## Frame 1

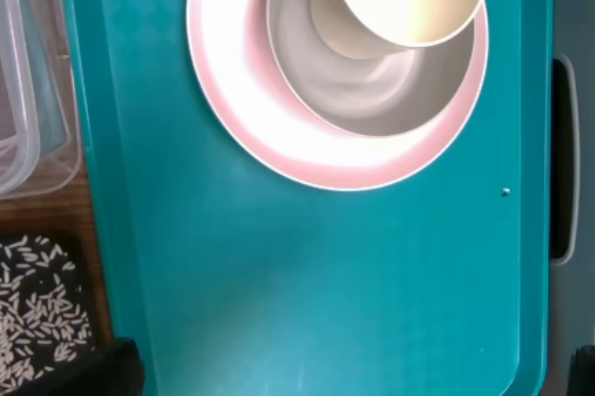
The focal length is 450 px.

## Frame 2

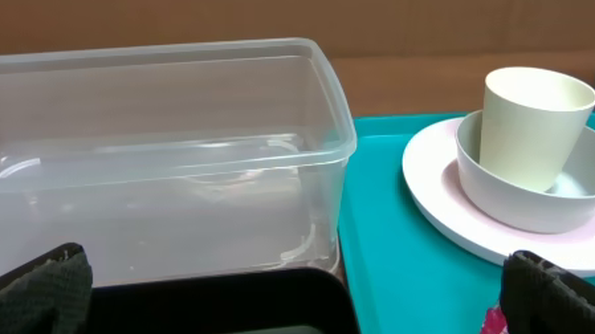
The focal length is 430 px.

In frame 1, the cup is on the right.
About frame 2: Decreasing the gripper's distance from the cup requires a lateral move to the right.
